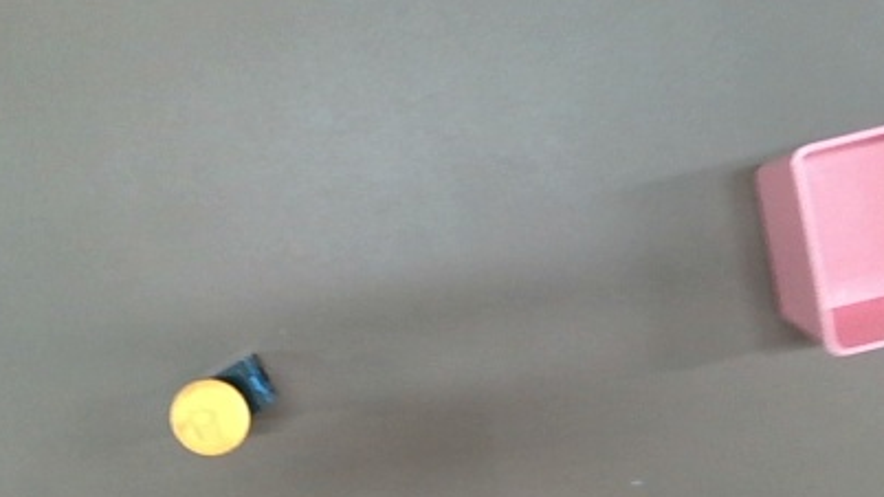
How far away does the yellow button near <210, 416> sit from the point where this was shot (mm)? Around 424 mm
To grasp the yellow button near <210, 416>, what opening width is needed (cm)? Around 3.9 cm
